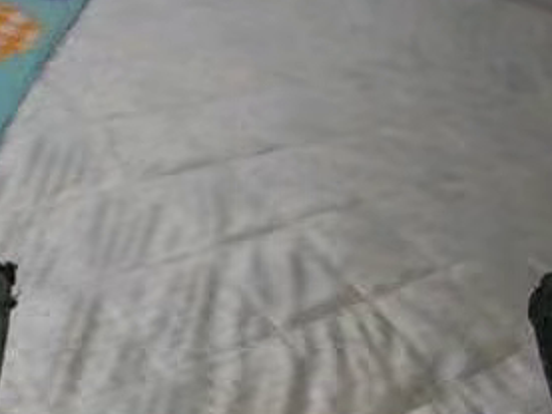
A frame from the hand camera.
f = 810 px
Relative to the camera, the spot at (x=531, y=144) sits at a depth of 0.948 meters.
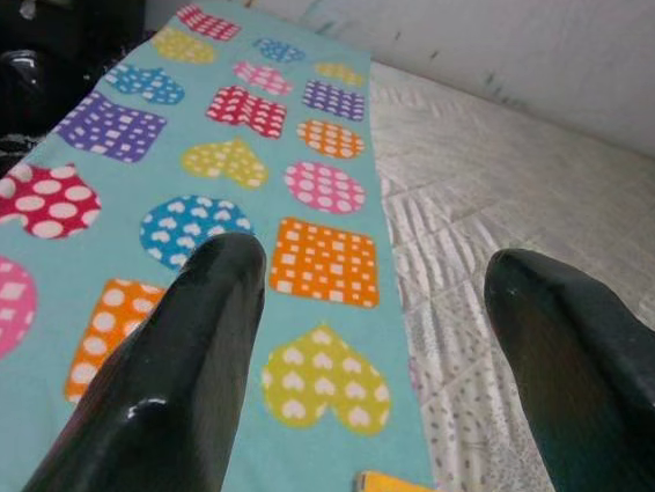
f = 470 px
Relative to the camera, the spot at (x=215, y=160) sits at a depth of 0.688 meters.
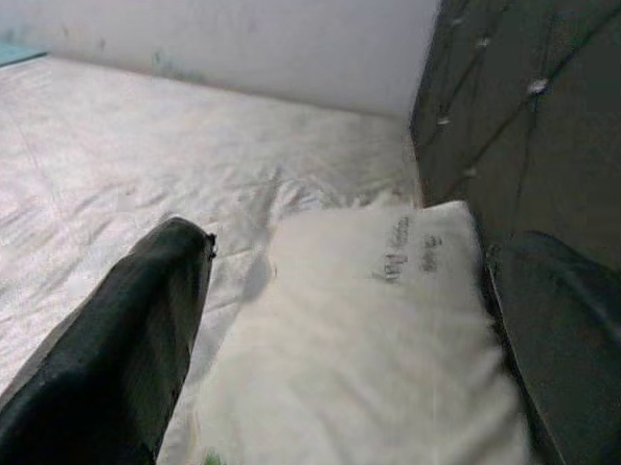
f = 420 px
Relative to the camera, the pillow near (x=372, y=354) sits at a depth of 0.377 meters.
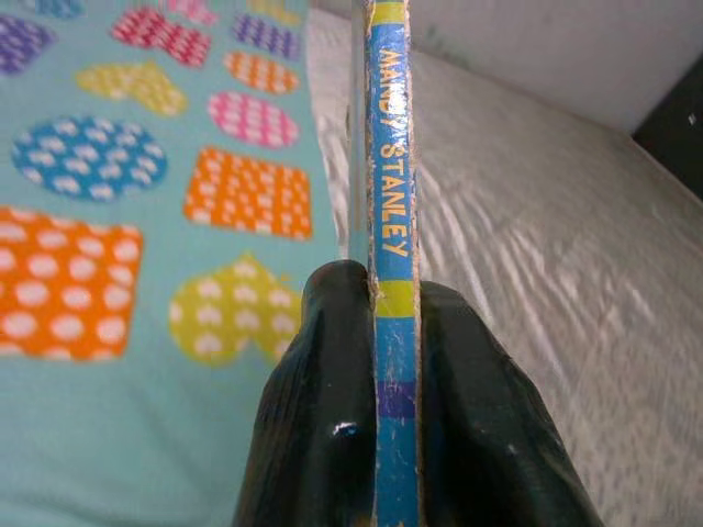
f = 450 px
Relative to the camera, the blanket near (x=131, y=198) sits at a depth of 0.422 meters.
